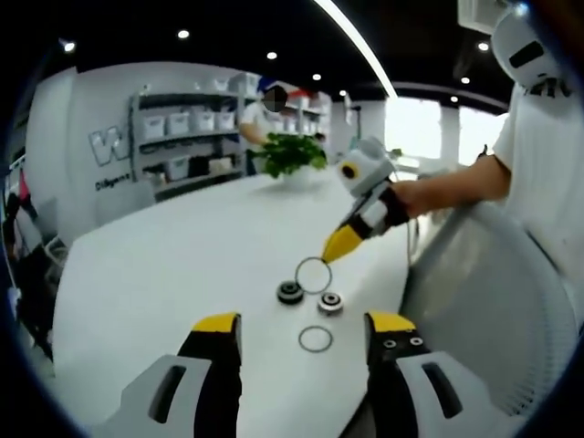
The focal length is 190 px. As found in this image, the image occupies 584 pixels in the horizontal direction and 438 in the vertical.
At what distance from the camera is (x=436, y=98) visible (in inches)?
125.71

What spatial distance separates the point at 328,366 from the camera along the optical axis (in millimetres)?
186

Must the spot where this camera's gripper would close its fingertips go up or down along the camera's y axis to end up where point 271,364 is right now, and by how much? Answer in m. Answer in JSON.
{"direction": "down", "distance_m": 0.111}

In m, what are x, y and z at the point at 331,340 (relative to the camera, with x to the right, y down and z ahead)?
(0.044, 0.154, 0.223)

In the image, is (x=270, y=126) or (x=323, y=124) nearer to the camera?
(x=270, y=126)

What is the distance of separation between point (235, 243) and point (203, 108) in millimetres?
2691

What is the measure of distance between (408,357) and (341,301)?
0.724 feet

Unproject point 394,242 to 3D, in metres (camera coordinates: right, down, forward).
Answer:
(0.250, 0.045, 0.459)

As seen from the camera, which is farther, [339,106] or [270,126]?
[339,106]

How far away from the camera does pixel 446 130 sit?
3371mm

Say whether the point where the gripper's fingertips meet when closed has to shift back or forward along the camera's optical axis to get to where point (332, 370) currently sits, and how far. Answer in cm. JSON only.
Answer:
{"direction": "forward", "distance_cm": 6.6}

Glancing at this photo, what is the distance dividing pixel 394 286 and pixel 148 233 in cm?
74.8

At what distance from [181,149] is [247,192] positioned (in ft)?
6.655

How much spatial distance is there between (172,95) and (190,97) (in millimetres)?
270

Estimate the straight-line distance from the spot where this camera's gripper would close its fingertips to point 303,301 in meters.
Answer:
0.191

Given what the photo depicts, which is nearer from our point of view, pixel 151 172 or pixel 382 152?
pixel 382 152

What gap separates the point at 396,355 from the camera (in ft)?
0.199

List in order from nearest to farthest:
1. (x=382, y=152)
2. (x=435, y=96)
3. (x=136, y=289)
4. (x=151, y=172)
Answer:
1. (x=382, y=152)
2. (x=136, y=289)
3. (x=151, y=172)
4. (x=435, y=96)

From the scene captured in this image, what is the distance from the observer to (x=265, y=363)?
0.627ft

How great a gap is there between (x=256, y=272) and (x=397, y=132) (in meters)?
5.176

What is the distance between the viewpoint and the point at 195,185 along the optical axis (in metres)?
2.502

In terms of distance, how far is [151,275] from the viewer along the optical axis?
1.097ft

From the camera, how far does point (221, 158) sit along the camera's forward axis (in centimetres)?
267.5

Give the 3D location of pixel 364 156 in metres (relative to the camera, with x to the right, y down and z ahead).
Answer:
(0.093, -0.096, 0.249)

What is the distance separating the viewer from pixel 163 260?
0.393 metres

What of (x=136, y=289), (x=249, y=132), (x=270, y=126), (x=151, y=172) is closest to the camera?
(x=136, y=289)

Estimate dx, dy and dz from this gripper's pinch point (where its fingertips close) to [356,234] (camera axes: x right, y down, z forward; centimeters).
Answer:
(6.3, -4.8, 10.1)
